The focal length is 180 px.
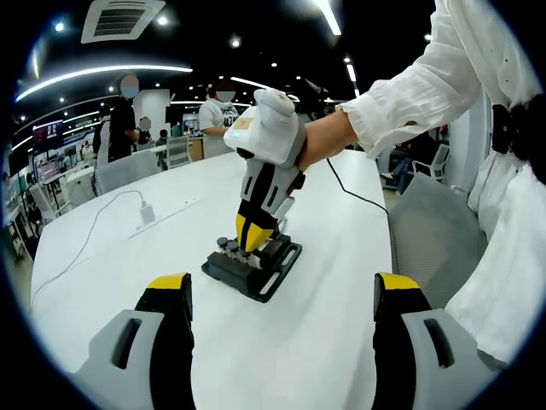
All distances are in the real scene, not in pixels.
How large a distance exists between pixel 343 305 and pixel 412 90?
312 millimetres

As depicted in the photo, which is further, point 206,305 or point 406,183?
point 406,183

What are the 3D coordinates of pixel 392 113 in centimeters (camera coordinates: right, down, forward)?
(13.9, -10.5, 16.9)

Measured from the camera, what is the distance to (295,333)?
18.4 cm

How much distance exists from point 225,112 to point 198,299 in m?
1.614

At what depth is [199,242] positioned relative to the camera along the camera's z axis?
0.366 meters

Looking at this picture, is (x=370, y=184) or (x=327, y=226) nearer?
(x=327, y=226)

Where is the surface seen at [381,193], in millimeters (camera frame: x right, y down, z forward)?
(414, -24, 638)

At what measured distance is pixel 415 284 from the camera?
0.238 feet

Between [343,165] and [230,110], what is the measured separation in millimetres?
1150

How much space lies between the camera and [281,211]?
21.9 cm

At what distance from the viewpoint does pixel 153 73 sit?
9.203 feet

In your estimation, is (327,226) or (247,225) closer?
(247,225)

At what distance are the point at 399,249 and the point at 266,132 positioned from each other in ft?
1.200

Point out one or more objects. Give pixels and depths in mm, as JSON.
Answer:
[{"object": "vise", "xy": [257, 273], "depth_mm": 250}, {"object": "grey chair", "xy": [426, 231], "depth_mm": 270}]

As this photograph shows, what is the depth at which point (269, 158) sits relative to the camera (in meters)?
0.189

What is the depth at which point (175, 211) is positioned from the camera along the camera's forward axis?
499mm

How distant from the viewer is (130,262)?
0.882ft
